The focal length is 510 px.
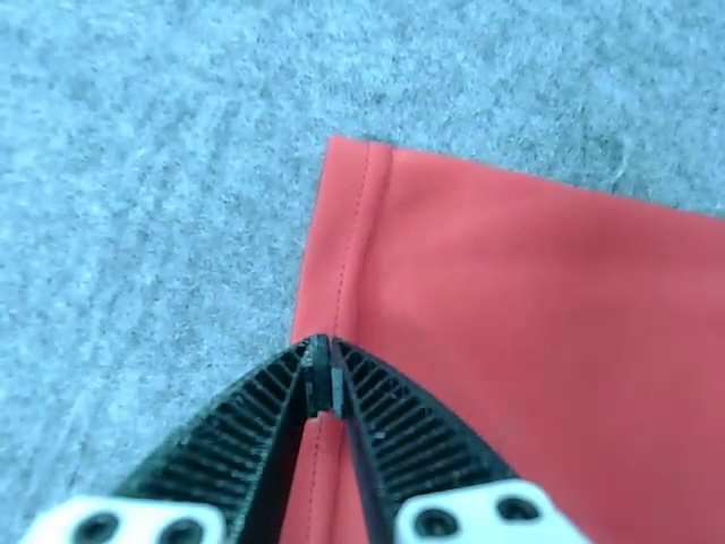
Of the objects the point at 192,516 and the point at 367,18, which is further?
the point at 367,18

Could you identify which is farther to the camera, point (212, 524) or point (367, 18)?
point (367, 18)

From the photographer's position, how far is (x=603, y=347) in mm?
145

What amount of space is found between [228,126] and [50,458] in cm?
10.4

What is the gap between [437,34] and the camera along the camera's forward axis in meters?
0.157

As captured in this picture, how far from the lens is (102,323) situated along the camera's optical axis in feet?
0.474

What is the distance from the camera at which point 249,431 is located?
9.4cm

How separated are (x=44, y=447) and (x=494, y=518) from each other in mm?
125

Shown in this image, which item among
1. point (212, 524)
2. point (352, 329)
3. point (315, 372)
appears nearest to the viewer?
point (212, 524)

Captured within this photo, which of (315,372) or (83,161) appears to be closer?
(315,372)

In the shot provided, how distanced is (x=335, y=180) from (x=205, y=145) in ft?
0.128

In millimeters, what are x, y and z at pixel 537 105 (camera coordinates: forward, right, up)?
(157, 57, 48)

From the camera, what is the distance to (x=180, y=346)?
0.145m

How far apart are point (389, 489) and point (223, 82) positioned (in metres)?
0.120

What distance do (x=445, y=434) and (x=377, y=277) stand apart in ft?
0.195

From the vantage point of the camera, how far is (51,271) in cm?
14.5

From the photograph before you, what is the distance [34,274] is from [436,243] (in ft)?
0.369

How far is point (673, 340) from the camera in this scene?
146 mm

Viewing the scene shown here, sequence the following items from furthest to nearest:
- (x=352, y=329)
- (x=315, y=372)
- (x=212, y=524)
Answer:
(x=352, y=329) > (x=315, y=372) > (x=212, y=524)

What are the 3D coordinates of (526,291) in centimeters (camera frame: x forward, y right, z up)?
(14.5, 5.0, -0.8)

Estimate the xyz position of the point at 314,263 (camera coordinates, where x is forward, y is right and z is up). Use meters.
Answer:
(0.146, -0.010, 0.000)

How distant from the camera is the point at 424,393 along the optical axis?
0.337 ft

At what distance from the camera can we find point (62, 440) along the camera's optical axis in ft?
0.465
